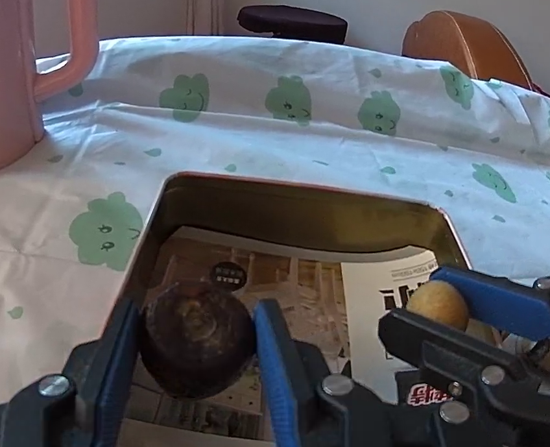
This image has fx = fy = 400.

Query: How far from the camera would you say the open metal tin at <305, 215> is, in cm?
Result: 20.7 centimeters
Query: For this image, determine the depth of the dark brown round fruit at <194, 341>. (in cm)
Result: 10.7 centimeters
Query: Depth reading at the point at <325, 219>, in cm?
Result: 20.9 centimeters
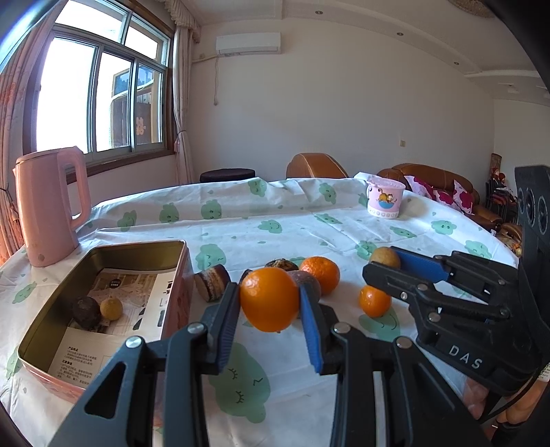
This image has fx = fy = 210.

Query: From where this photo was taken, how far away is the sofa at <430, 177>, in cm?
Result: 212.3 centimeters
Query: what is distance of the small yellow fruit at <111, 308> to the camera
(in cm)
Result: 15.6 centimeters
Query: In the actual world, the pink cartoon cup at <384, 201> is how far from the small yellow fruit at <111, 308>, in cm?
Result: 53.0 centimeters
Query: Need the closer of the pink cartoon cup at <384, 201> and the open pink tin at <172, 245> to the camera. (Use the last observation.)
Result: the open pink tin
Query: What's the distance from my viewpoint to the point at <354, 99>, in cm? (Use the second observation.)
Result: 205.7 centimeters
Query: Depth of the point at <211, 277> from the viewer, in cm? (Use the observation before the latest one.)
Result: 19.8 centimeters
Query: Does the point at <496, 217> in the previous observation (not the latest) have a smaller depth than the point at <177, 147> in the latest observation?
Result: yep
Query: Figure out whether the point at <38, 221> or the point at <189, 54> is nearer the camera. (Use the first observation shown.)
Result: the point at <38, 221>
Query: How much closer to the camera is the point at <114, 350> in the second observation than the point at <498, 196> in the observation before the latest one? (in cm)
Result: 18.7 centimeters
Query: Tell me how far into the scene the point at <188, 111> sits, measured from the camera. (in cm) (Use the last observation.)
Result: 213.2 centimeters
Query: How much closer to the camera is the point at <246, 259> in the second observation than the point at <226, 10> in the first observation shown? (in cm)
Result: 195.8 centimeters
